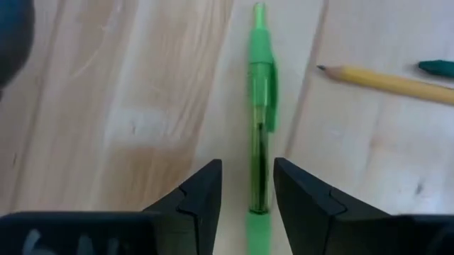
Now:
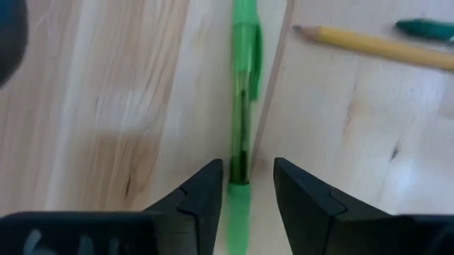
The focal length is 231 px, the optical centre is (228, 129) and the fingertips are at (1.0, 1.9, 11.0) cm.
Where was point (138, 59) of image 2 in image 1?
[174, 92]
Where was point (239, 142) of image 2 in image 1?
[258, 171]
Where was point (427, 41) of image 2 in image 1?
[449, 80]
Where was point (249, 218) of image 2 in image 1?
[270, 247]
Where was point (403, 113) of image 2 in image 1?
[427, 150]
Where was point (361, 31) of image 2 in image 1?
[383, 71]
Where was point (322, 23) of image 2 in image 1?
[345, 62]
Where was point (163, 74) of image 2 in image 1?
[196, 105]
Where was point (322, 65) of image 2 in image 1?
[345, 102]
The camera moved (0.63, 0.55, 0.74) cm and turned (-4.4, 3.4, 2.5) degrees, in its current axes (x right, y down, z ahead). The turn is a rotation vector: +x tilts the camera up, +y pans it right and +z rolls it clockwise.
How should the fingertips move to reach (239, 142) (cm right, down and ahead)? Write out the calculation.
In image 1: (258, 171)
Lens distortion: small
With the camera's turn undone = (258, 171) rotated by (4.4, -3.4, -2.5) degrees = (245, 152)
Disparity in y = 152 − 142 = 10 px
Pixels from centre = 152 − 129 = 23 px
Depth = (focal length × move down − pixels from centre × move ahead) ÷ disparity = (231 × 0.55 − 23 × 0.74) ÷ 10 = (127.05 − 17.02) ÷ 10 = 110.03 ÷ 10 = 11.0 cm
Right of the camera = (x − centre x) × depth ÷ focal length = (239 − 228) × 11.0 ÷ 231 = 0.5 cm
Down from the camera = (y − centre y) × depth ÷ focal length = (142 − 129) × 11.0 ÷ 231 = 0.6 cm
Offset = (right, down, depth) − fingertips = (0.5, 0.6, 11.0) − (1.0, 1.9, 11.0) = (-0.5, -1.3, 0.0) cm
If I closed now, would that point be between the fingertips? maybe
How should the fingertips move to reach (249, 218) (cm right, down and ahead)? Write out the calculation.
In image 1: (270, 247)
Lens distortion: small, but the shift is too small to rely on once the turn is undone
Depth ≈ 11.4 cm
Right of the camera = (x − centre x) × depth ÷ focal length = (249 − 228) × 11.4 ÷ 231 = 1.0 cm
Down from the camera = (y − centre y) × depth ÷ focal length = (218 − 129) × 11.4 ÷ 231 = 4.4 cm
Offset = (right, down, depth) − fingertips = (1.0, 4.4, 11.4) − (1.0, 1.9, 11.0) = (0.0, 2.5, 0.4) cm
If I closed now, would that point be between the fingertips? no
